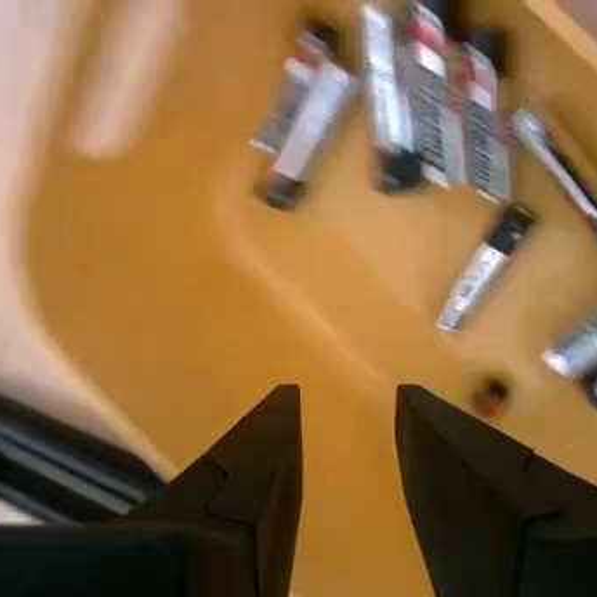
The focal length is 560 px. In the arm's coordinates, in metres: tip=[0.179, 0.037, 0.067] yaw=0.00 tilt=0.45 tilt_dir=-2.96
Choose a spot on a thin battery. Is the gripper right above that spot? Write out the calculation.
Thin battery: pixel (490, 261)
Going straight down, the gripper lands at: (445, 281)
Offset right in the image: about 0.013 m
Offset up in the image: about 0.011 m
Image right, in the arm's axes = (cos(yaw), sin(yaw)) = (cos(0.00), sin(0.00)) = (1.000, 0.000)
Image up, in the arm's axes = (-sin(yaw), cos(yaw)) = (0.000, 1.000)
Move = offset right * image right + offset up * image up = 0.013 * (1.000, 0.000) + 0.011 * (0.000, 1.000) = (0.013, 0.011) m
New position = tip + move = (0.179, 0.037) + (0.013, 0.011) = (0.192, 0.048) m
Length of the move = sqrt(0.013^2 + 0.011^2) = 0.017 m
Lined up (within 0.02 m)? 0.017 < 0.02, so yes
